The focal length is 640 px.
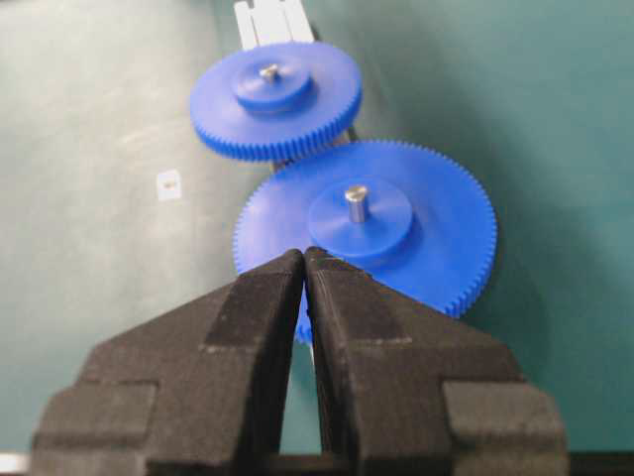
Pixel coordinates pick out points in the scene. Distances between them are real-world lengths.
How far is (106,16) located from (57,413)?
665 millimetres

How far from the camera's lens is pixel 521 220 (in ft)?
1.361

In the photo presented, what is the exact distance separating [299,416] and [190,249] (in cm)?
14.9

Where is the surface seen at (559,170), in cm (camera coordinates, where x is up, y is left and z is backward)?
(5.3, -16.7, -43.7)

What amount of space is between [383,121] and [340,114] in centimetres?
10.0

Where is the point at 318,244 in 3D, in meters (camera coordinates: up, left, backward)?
(0.002, -0.003, -0.352)

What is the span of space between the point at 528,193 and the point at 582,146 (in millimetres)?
60

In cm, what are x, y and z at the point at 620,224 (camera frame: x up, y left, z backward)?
(1.4, -19.2, -40.2)

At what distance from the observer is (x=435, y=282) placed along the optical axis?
333mm

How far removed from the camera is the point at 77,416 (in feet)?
0.230

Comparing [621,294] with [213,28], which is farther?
[213,28]

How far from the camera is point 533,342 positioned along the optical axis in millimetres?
360

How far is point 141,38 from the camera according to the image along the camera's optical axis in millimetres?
620

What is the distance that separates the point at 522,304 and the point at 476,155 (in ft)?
0.418

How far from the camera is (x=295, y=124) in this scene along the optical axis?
40.1cm

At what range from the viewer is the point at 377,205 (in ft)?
1.178

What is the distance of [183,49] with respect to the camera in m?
0.598

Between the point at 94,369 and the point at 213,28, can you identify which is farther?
the point at 213,28

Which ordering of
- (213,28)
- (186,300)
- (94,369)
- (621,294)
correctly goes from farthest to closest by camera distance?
(213,28), (186,300), (621,294), (94,369)

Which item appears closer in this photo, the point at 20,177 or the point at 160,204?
the point at 160,204

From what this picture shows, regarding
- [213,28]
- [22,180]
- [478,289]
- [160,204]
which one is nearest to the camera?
[478,289]

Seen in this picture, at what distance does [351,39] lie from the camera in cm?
56.7

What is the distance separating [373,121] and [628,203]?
0.620ft
